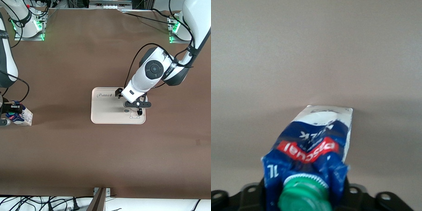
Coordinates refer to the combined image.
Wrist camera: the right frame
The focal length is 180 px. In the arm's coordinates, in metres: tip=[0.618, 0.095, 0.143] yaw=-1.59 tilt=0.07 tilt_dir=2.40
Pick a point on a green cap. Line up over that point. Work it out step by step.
Green cap: at (306, 199)
Spot straight below the gripper: (317, 131)
Gap right in the picture: about 0.006 m, after correcting for the viewing angle (in raw pixels, the point is left of the landing spot)
Gap up in the picture: about 0.019 m, after correcting for the viewing angle (in raw pixels, the point is below the landing spot)
Picture right, in the arm's axes = (cos(yaw), sin(yaw)) = (cos(-1.59), sin(-1.59)) = (-0.019, -1.000)
Picture up, in the arm's axes = (-sin(yaw), cos(yaw)) = (1.000, -0.019)
Move = gap right * picture right + gap up * picture up = 0.006 * (-0.019, -1.000) + 0.019 * (1.000, -0.019) = (0.019, -0.006) m
Goal = tip + move = (0.618, 0.095) + (0.019, -0.006) = (0.637, 0.089) m
Length of the move = sqrt(0.019^2 + (-0.006)^2) = 0.01992 m
Lined up already (within 0.02 m)? 0.01992 < 0.02, so yes
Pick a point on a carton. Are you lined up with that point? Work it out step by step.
Carton: at (314, 146)
Spot straight below the gripper: (317, 131)
Gap right in the picture: about 0.008 m
Gap up in the picture: about 0.039 m, after correcting for the viewing angle (in raw pixels, the point is below the landing spot)
Picture right, in the arm's axes = (cos(yaw), sin(yaw)) = (cos(-1.59), sin(-1.59)) = (-0.019, -1.000)
Picture up, in the arm's axes = (-sin(yaw), cos(yaw)) = (1.000, -0.019)
Move = gap right * picture right + gap up * picture up = 0.008 * (-0.019, -1.000) + 0.039 * (1.000, -0.019) = (0.039, -0.009) m
Goal = tip + move = (0.618, 0.095) + (0.039, -0.009) = (0.657, 0.086) m
Length of the move = sqrt(0.039^2 + (-0.009)^2) = 0.040 m
Lined up (within 0.02 m)? 0.040 >= 0.02, so no
